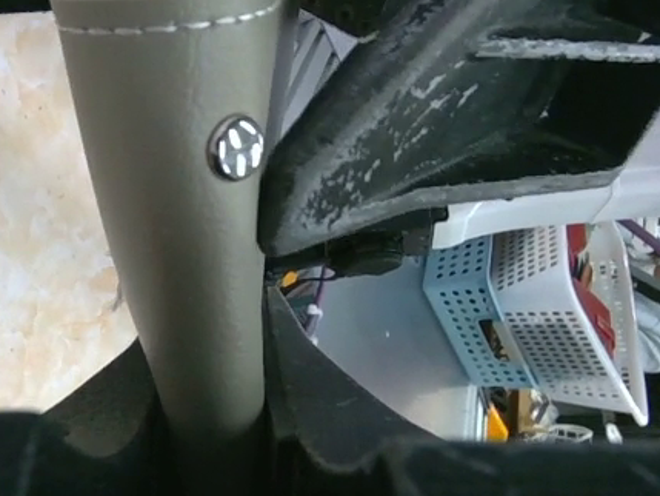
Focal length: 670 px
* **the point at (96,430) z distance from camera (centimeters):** 7
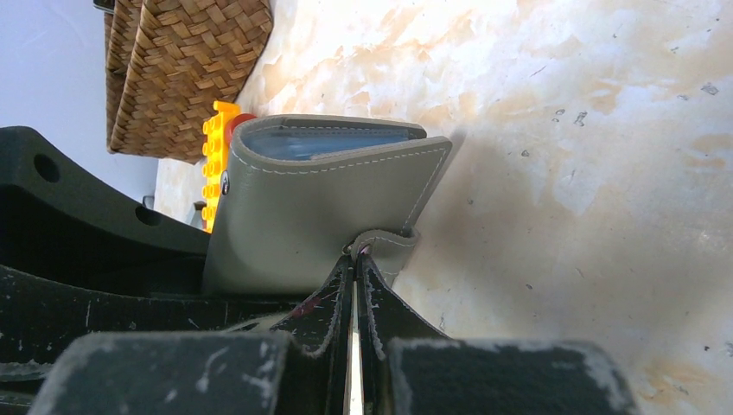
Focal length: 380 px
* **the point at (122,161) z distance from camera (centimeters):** 56
